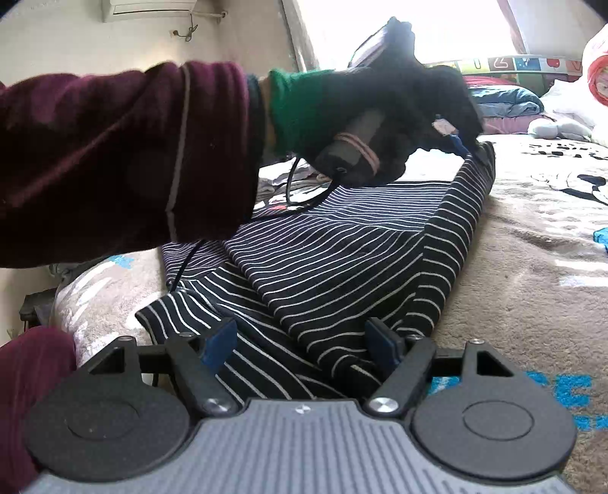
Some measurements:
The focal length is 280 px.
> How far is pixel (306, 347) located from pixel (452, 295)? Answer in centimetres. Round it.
About 10 centimetres.
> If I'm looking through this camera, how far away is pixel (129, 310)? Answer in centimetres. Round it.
About 27 centimetres.
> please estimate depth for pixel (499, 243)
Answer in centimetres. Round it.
About 20 centimetres.
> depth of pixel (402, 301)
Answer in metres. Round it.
About 0.16 metres.
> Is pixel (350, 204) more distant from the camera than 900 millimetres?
No.
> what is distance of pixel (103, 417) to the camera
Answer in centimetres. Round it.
About 4 centimetres.
